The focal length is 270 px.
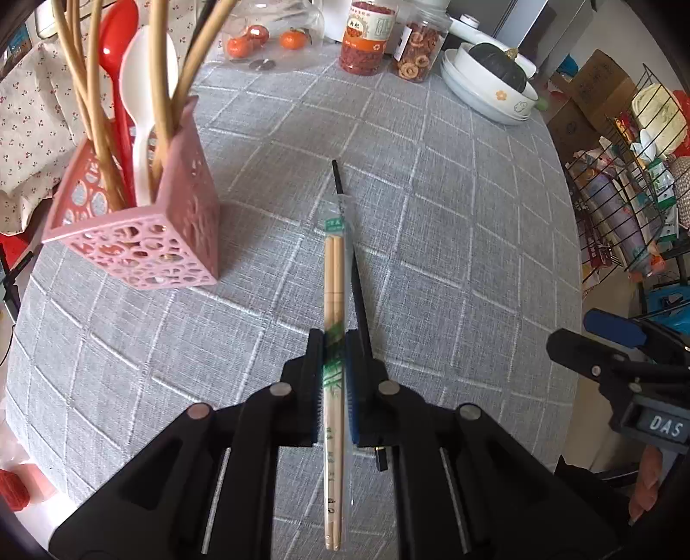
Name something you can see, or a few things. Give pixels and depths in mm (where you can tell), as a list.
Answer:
- white spoon (144,107): 87 mm
- red spoon (118,64)

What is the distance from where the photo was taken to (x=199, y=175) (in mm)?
132

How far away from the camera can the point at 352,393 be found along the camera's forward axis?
77mm

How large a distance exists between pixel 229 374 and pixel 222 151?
186 mm

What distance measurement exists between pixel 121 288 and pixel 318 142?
212mm

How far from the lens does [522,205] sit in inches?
10.10

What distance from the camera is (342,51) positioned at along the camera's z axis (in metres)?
0.264

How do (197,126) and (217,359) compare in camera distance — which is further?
(197,126)

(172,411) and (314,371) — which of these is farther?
(172,411)

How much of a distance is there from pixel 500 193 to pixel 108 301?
39.8 cm

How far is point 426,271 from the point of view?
0.203 metres

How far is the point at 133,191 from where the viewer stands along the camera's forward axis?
112 millimetres

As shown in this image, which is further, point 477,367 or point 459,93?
point 459,93

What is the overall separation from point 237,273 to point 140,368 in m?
0.103

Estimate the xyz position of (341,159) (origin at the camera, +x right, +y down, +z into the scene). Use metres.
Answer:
(0.007, -0.101, 0.225)

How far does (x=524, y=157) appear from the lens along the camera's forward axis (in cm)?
29.5

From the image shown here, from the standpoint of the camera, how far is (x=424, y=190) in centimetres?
23.2

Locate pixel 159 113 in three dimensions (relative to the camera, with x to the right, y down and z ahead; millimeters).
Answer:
(-71, -64, 77)
